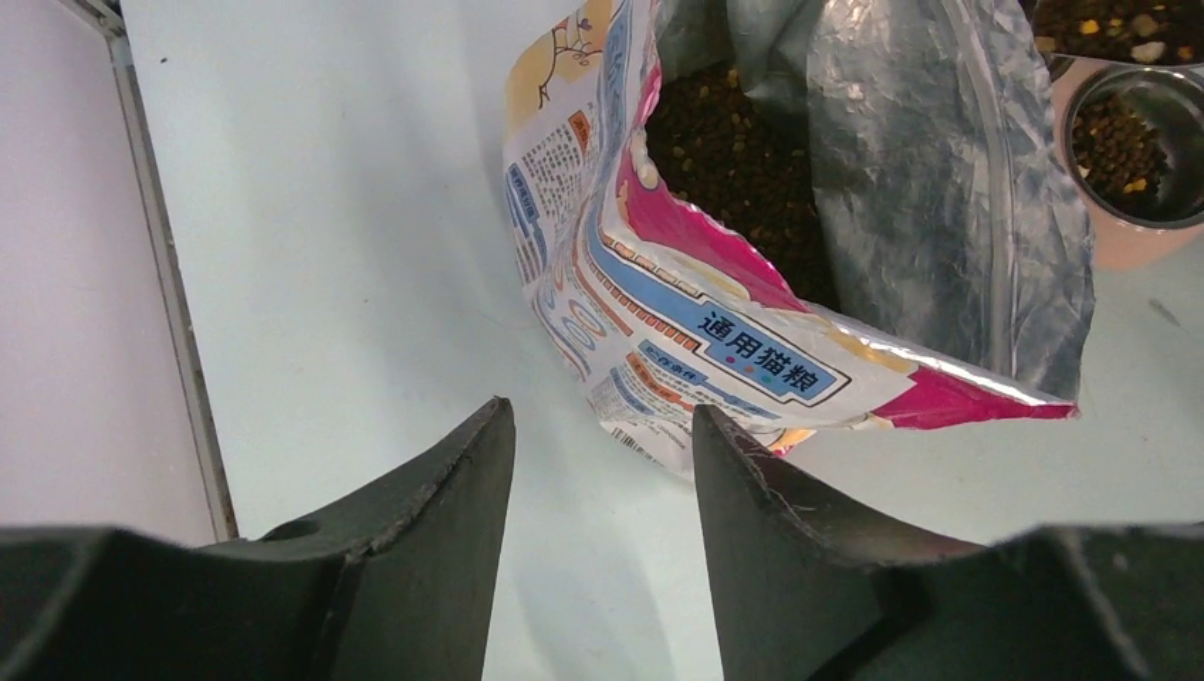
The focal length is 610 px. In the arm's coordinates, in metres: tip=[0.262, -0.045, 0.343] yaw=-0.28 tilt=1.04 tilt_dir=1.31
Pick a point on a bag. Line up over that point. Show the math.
Bag: at (683, 329)
Going straight down, the gripper lands at: (610, 428)
Gap right in the picture: about 0.030 m
Gap up in the picture: about 0.035 m
Picture right, in the arm's axes = (cos(yaw), sin(yaw)) = (cos(-0.28), sin(-0.28)) = (0.961, -0.276)
Picture up, in the arm's axes = (-sin(yaw), cos(yaw)) = (0.276, 0.961)
Move = gap right * picture right + gap up * picture up = 0.030 * (0.961, -0.276) + 0.035 * (0.276, 0.961) = (0.038, 0.025) m
Goal = tip + move = (0.262, -0.045) + (0.038, 0.025) = (0.300, -0.020) m
Length of the move = sqrt(0.038^2 + 0.025^2) = 0.045 m
Already lined up (within 0.02 m)? 0.045 >= 0.02, so no
